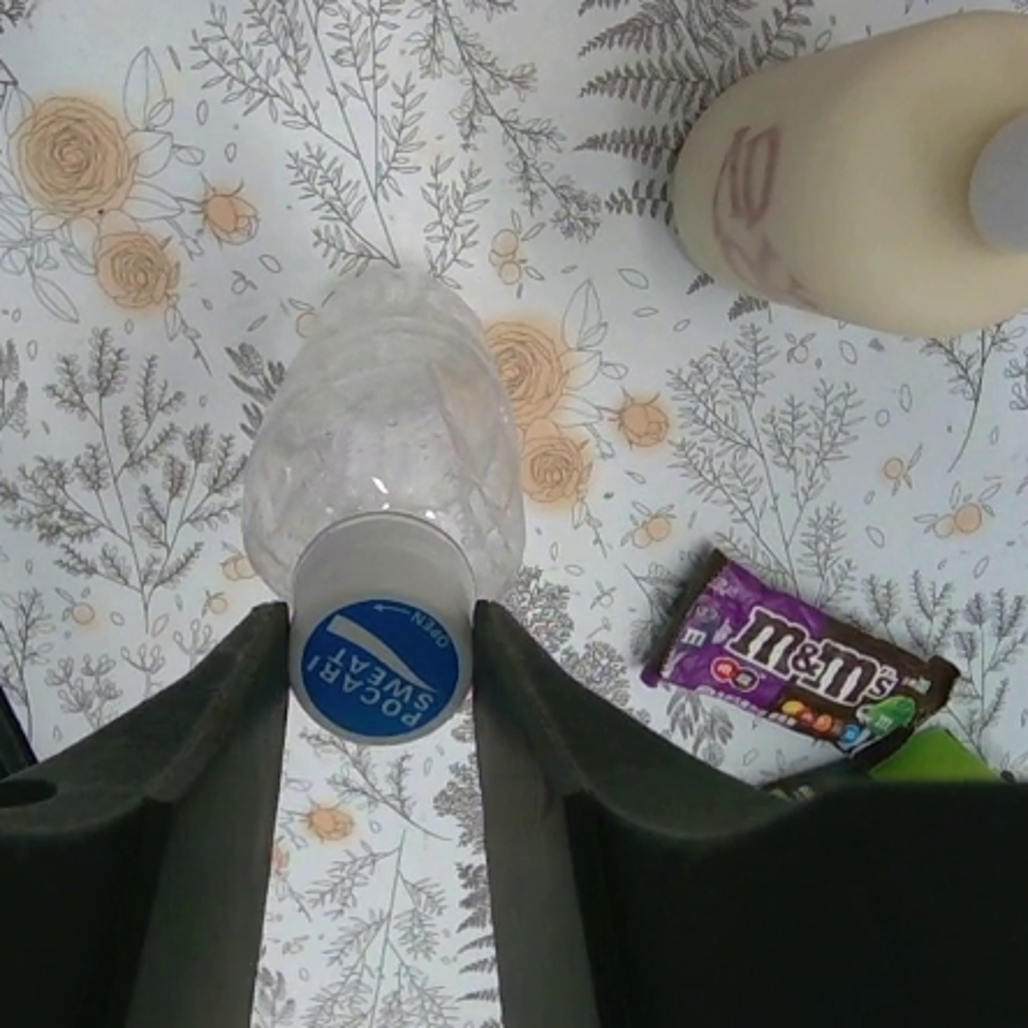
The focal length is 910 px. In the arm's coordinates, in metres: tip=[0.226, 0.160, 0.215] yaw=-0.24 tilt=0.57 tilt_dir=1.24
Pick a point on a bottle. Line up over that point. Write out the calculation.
Bottle: pixel (906, 181)
Going straight down, the gripper lands at: (381, 622)
Error right in the picture ~ 0.126 m
Error up in the picture ~ 0.071 m
Picture right, in the arm's axes = (cos(yaw), sin(yaw)) = (cos(-0.24), sin(-0.24)) = (0.971, -0.238)
Picture up, in the arm's axes = (-sin(yaw), cos(yaw)) = (0.238, 0.971)
Move = error right * picture right + error up * picture up = 0.126 * (0.971, -0.238) + 0.071 * (0.238, 0.971) = (0.139, 0.039) m
New position = tip + move = (0.226, 0.160) + (0.139, 0.039) = (0.365, 0.199) m
Distance to move = sqrt(0.139**2 + 0.039**2) = 0.144 m
Lined up before the move (within 0.02 m)? 0.144 >= 0.02, so no
